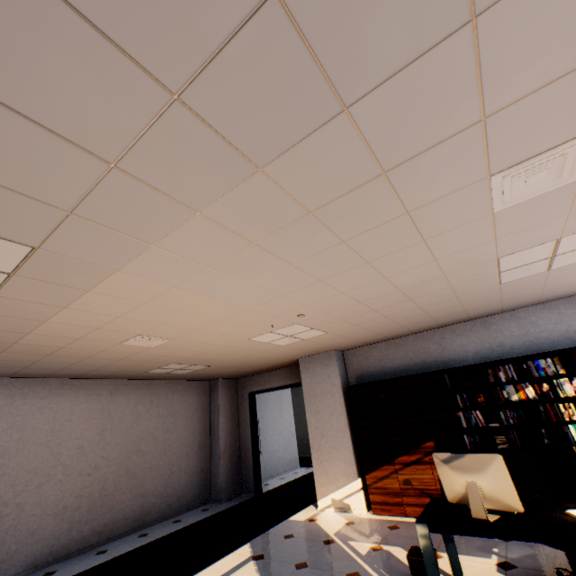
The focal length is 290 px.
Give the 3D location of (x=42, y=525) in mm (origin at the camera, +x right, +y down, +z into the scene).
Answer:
(-4151, 4014, 4875)

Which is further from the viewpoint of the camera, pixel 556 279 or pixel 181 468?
pixel 181 468

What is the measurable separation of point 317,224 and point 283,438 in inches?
399

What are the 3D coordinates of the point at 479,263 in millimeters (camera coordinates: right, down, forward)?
(1987, -257, 2992)

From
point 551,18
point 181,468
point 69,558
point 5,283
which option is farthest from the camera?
point 181,468

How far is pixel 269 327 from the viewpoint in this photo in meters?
4.21

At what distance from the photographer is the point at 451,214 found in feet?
6.94

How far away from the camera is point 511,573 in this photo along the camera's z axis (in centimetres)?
304

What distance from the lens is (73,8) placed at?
868 mm

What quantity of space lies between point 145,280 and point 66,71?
1673 millimetres

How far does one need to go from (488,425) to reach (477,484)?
2.54 metres

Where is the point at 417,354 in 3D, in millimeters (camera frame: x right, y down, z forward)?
(2593, 1328, 5781)

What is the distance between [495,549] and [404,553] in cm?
108

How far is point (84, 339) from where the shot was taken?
372cm

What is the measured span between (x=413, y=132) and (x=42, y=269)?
2.61 m

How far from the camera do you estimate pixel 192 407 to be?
7832mm

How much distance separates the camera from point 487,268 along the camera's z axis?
3154mm

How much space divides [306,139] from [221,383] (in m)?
8.10

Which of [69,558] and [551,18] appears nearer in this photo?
[551,18]

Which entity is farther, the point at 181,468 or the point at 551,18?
the point at 181,468

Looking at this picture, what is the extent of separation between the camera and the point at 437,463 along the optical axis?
117 inches

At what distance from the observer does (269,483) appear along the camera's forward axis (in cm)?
856

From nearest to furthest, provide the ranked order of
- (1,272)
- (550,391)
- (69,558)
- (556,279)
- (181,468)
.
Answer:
(1,272) < (556,279) < (550,391) < (69,558) < (181,468)
